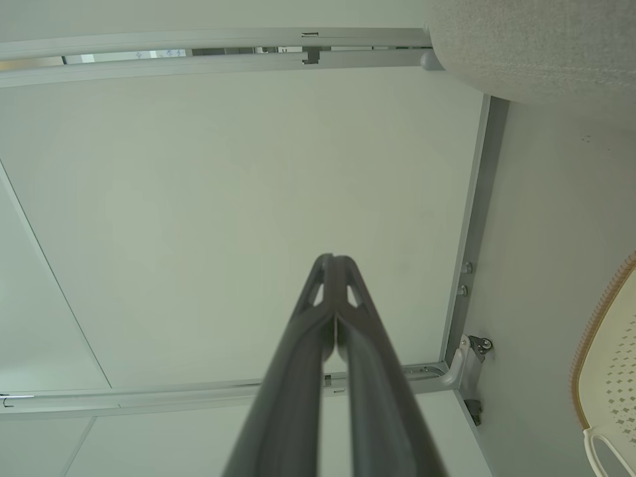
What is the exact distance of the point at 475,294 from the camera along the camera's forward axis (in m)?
1.00

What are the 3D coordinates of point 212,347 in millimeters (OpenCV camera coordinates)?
(-344, 356, 1060)

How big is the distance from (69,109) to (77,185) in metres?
0.18

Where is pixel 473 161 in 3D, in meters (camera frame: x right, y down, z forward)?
(0.396, -0.195, 0.819)

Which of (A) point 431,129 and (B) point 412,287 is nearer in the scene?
(A) point 431,129

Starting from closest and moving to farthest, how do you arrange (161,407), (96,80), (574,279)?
1. (574,279)
2. (96,80)
3. (161,407)

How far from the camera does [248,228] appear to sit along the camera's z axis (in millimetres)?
880

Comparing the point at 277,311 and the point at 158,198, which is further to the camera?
the point at 277,311

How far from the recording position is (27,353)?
3.433 feet

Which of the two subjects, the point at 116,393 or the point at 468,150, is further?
the point at 116,393

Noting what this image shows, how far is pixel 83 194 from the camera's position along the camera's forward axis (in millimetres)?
818

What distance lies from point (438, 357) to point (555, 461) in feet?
1.51

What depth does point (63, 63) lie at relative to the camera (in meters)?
0.71

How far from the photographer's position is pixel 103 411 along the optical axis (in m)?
1.06

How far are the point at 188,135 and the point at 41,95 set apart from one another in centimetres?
33.8

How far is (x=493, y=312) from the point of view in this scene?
0.91 metres

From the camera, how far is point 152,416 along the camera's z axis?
3.384 ft

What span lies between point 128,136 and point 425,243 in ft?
2.67

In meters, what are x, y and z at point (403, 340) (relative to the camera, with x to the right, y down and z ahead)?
(0.283, 0.341, 1.079)

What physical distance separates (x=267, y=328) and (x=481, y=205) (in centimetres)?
73.6

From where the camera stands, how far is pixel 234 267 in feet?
3.05

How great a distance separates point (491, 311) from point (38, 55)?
128.7 centimetres

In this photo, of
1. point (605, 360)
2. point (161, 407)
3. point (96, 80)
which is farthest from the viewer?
point (161, 407)
